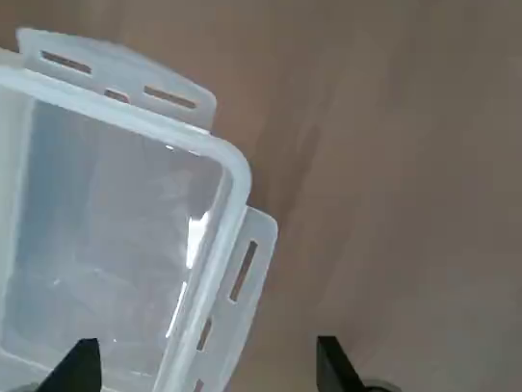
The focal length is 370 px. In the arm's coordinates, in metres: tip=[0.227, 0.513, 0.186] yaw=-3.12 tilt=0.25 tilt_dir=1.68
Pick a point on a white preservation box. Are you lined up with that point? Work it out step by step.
White preservation box: at (87, 214)
Where the gripper would land: (215, 258)
Offset right in the picture ≈ -0.116 m
Offset up in the picture ≈ -0.014 m, after correcting for the viewing angle (in raw pixels, the point is above the landing spot)
Picture right, in the arm's axes = (cos(yaw), sin(yaw)) = (cos(-3.12), sin(-3.12)) = (-1.000, -0.022)
Picture up, in the arm's axes = (-sin(yaw), cos(yaw)) = (0.022, -1.000)
Move = offset right * picture right + offset up * picture up = -0.116 * (-1.000, -0.022) + (-0.014) * (0.022, -1.000) = (0.116, 0.017) m
Target = tip + move = (0.227, 0.513) + (0.116, 0.017) = (0.343, 0.530) m
Length of the move = sqrt(0.116^2 + 0.017^2) = 0.117 m
Lined up (within 0.02 m)? 0.117 >= 0.02, so no
